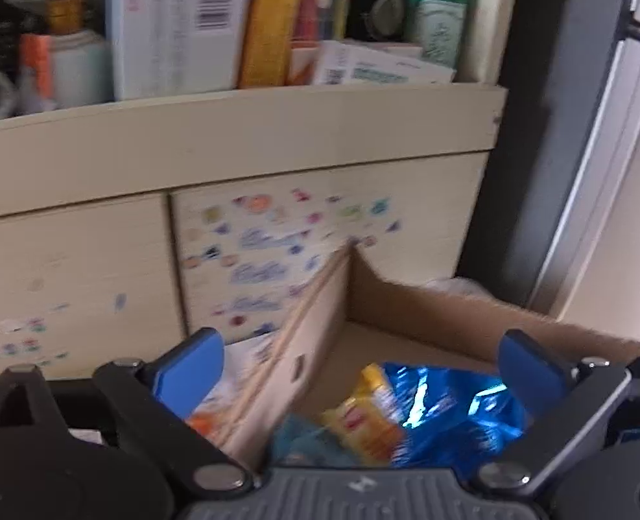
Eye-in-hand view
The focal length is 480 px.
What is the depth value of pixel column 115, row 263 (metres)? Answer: 0.313 metres
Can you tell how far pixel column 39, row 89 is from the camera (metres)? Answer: 0.248 metres
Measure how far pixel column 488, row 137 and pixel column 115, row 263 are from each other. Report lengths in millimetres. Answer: 312 millimetres
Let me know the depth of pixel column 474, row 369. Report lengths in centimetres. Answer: 36.8 centimetres
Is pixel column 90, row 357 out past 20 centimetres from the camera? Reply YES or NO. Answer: YES
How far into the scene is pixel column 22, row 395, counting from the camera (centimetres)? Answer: 8.3 centimetres
